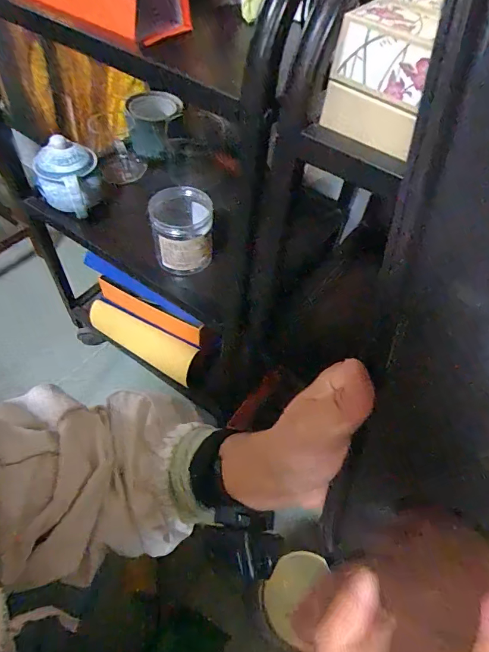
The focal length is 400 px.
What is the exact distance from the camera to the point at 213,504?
0.309 m

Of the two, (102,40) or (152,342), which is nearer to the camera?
(102,40)

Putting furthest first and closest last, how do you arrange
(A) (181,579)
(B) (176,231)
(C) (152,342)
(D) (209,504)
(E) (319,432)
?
(C) (152,342), (B) (176,231), (A) (181,579), (D) (209,504), (E) (319,432)

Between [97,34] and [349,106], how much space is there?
0.804ft

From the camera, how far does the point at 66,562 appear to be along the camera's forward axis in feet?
0.999

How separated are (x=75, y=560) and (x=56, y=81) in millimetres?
651

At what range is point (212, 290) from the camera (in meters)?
0.614

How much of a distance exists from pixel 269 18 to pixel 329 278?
367 mm

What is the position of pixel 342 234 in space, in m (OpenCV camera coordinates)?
(0.127, -0.119, 0.524)

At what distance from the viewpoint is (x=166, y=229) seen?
52.0 centimetres

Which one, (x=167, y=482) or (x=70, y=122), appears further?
(x=70, y=122)

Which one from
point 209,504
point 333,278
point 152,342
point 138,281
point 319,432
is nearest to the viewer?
point 319,432

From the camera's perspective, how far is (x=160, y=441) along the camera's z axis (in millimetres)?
351

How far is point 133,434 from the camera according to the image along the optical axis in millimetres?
353

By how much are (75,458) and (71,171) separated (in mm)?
420

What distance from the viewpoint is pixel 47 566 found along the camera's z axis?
297 mm

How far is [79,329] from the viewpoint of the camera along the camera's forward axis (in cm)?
90.9

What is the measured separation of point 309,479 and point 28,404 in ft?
0.779

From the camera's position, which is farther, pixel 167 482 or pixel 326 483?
pixel 167 482

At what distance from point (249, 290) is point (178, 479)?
34.9 centimetres

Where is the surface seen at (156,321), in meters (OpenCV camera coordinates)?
(-0.169, -0.009, 0.782)

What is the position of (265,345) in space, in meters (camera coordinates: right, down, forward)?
(0.036, 0.034, 0.692)

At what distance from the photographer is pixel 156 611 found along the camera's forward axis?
1.109ft
